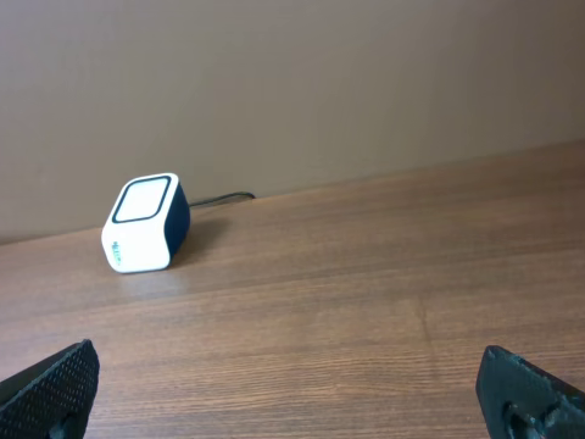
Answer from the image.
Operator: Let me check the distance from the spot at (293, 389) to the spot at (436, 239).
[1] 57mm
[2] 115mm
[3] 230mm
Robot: 3
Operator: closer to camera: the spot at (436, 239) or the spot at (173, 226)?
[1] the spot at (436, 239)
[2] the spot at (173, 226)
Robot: 1
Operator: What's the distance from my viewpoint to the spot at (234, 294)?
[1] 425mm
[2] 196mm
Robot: 1
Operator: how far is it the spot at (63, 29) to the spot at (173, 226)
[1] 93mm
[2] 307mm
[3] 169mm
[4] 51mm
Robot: 2
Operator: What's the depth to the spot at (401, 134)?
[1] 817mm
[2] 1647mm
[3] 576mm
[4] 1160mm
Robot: 3
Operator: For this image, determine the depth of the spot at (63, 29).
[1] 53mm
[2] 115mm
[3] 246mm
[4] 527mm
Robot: 4
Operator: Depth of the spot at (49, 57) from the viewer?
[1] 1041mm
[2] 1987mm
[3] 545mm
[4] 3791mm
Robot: 3
